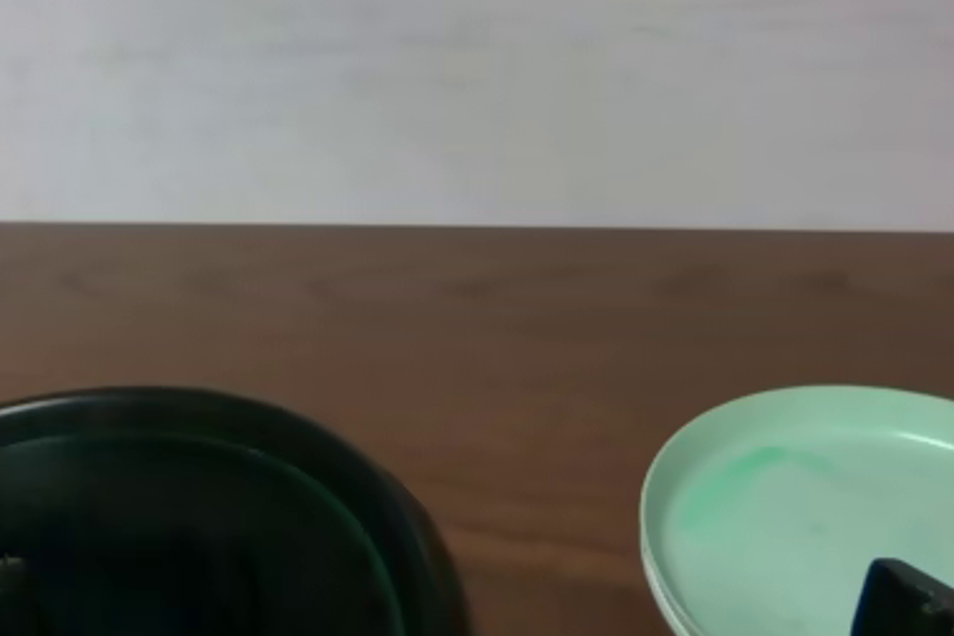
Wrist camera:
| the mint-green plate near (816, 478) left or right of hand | right |
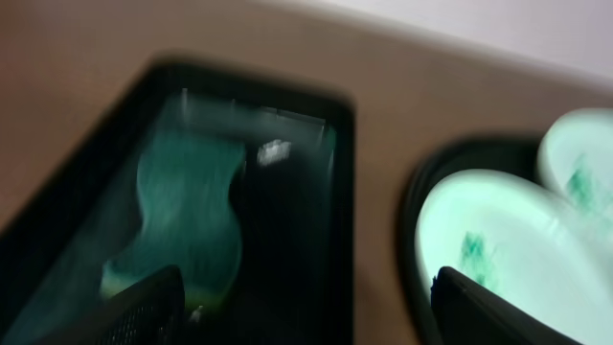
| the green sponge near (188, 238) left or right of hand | left |
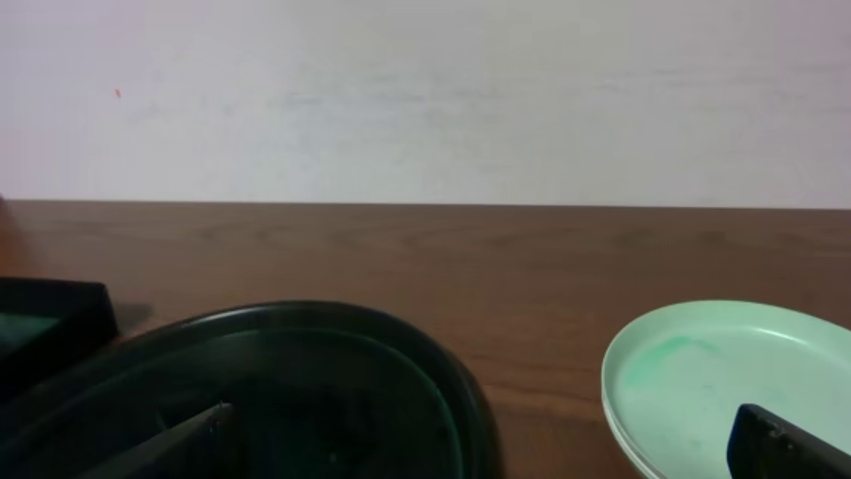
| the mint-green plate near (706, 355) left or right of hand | right |
